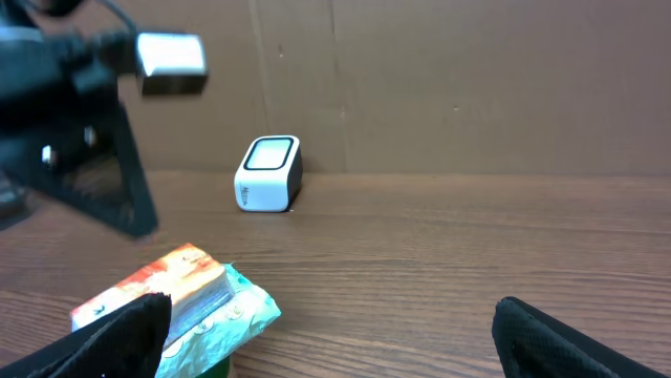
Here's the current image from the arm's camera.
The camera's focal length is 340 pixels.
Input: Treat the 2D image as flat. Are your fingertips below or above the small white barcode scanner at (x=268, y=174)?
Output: below
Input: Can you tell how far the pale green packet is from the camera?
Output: 20.1 centimeters
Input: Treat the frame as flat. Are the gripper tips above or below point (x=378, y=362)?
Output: above
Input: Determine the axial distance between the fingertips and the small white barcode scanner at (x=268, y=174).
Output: 41.0 centimeters
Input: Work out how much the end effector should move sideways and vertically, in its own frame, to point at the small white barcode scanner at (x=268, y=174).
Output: left by 10.0 centimeters / down by 12.7 centimeters
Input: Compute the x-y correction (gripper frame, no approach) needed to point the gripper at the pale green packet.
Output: left by 5.4 centimeters / down by 8.4 centimeters
